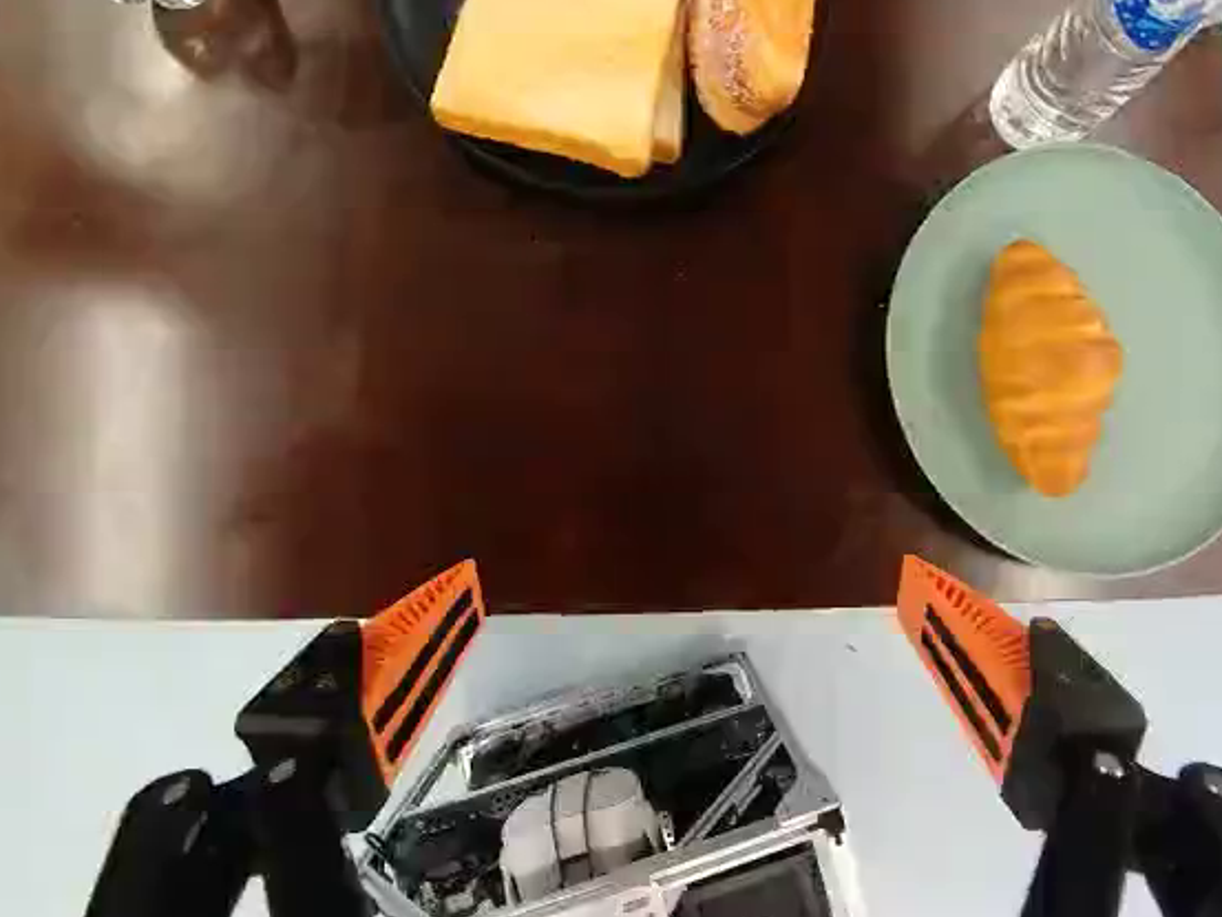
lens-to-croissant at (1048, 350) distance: 27.9cm
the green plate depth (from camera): 31.3cm
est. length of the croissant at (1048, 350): 11.9cm
